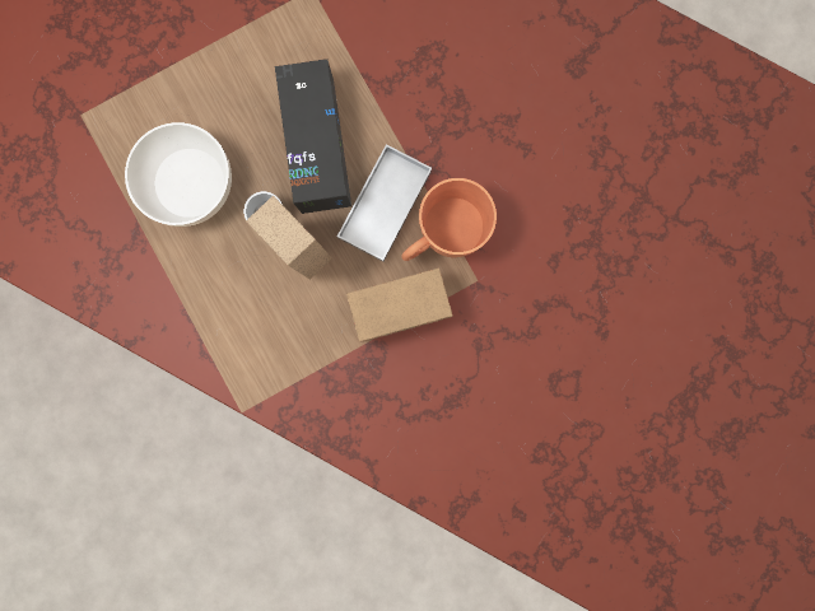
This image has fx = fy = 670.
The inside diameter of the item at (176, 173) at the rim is 115 mm.
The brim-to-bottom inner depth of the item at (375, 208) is 15 mm.
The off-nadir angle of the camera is 3 deg.
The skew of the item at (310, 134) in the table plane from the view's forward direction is 4 deg.
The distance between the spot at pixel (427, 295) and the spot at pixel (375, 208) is 142 mm.
